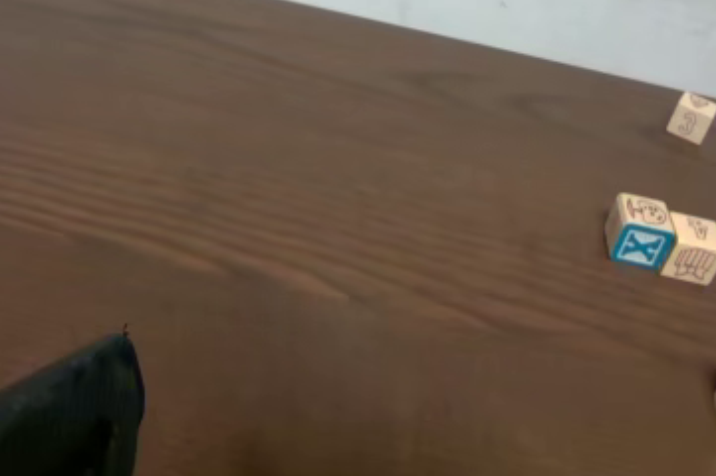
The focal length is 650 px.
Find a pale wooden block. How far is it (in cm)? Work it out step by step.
Location: (697, 258)
Edge pixels: (687, 281), (702, 219)
Apparent span = √((702 − 687)² + (281 − 219)²) = 64 px
True span ≈ 3.8 cm
Depth = focal length × true span ÷ apparent span = 650 × 3.8 ÷ 64 = 38.6 cm
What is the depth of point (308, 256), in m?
0.338
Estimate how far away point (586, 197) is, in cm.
43.9
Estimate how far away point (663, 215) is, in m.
0.385
